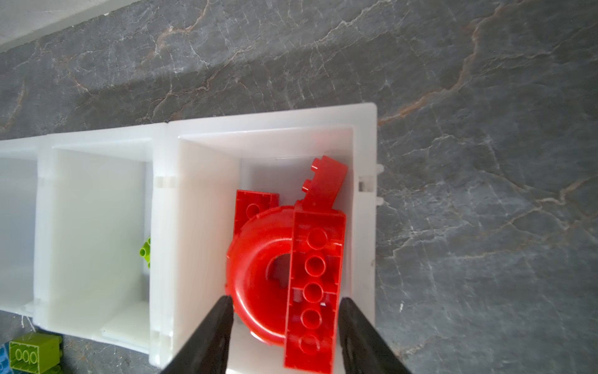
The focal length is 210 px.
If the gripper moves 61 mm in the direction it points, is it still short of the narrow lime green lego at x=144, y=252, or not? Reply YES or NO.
YES.
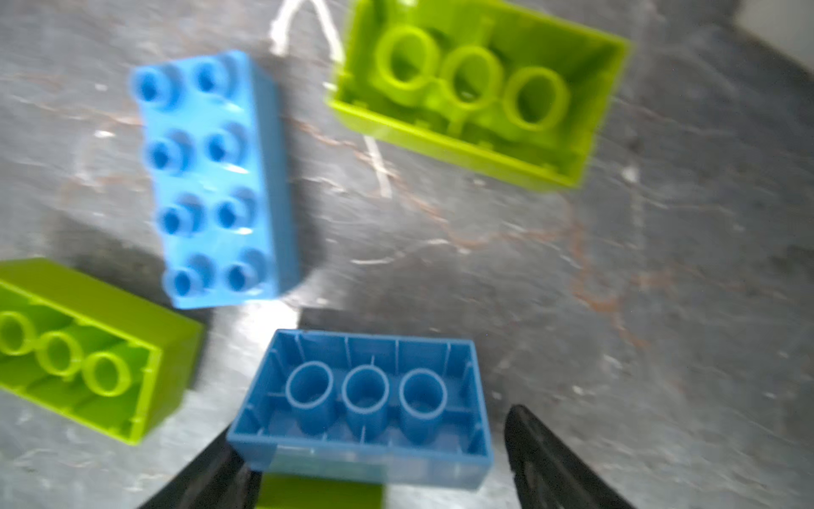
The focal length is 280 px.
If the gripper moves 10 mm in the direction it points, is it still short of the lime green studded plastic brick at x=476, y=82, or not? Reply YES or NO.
YES.
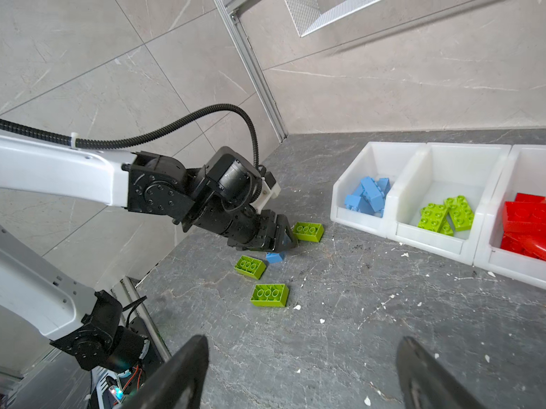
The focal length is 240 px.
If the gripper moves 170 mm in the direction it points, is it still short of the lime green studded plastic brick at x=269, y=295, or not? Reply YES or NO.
YES.
